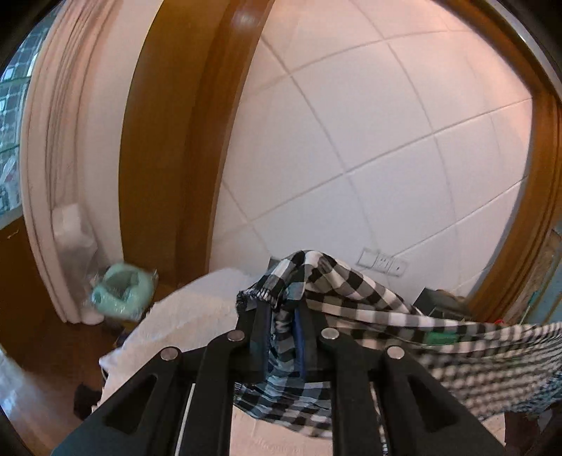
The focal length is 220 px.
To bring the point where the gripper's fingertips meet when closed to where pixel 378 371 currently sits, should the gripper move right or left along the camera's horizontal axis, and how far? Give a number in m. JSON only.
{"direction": "right", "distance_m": 0.037}

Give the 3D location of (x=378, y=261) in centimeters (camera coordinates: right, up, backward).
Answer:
(42.3, -10.6, -86.1)

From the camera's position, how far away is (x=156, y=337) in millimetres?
445

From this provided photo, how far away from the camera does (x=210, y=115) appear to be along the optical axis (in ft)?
1.826

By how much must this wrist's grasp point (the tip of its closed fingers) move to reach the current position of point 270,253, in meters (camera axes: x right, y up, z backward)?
(-0.039, -0.034, -0.768)

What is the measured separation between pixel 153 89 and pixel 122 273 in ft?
2.253

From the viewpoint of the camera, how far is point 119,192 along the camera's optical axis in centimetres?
68.6

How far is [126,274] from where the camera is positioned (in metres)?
0.696

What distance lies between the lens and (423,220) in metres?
0.742

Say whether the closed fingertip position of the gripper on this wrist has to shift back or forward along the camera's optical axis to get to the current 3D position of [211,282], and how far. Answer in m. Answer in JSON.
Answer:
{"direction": "forward", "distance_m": 0.557}

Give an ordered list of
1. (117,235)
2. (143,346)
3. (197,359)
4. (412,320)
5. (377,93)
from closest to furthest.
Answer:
1. (197,359)
2. (412,320)
3. (143,346)
4. (377,93)
5. (117,235)

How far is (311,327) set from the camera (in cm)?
8.6

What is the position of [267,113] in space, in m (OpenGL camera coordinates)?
(-0.041, 0.413, -0.638)

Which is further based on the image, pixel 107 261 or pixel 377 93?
pixel 107 261

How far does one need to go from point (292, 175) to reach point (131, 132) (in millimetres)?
613

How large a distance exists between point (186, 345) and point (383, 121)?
2.916 ft

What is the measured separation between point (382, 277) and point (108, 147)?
136.1cm

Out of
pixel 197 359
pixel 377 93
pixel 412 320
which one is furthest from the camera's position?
pixel 377 93

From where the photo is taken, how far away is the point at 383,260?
0.856 meters

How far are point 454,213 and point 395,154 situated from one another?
387 millimetres

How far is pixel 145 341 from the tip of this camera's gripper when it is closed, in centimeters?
49.9

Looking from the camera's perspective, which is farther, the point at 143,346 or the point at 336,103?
the point at 336,103

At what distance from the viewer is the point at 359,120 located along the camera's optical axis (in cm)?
60.7

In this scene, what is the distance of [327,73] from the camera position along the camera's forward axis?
0.540 meters

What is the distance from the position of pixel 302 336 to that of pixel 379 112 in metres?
0.749

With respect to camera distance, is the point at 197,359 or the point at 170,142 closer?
the point at 197,359

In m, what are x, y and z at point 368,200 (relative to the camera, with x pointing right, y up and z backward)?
(0.327, 0.134, -0.745)
